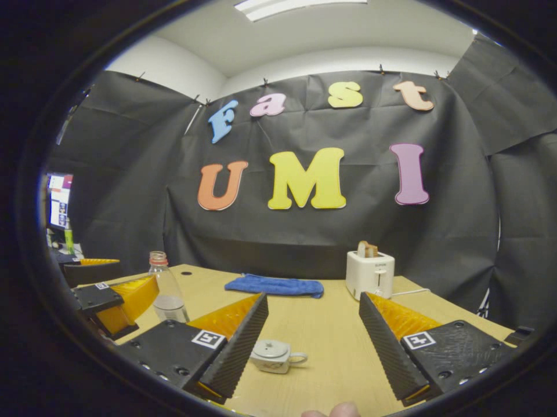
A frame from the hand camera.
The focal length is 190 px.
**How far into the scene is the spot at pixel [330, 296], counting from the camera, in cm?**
Approximately 55.2cm

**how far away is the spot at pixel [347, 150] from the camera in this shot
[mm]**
Approximately 757mm

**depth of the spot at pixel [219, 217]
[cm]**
Approximately 93.2cm

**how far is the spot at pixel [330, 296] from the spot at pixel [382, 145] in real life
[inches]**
Approximately 29.3in

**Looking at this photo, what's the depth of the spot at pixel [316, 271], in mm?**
Approximately 741mm

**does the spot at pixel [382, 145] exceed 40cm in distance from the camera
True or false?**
True

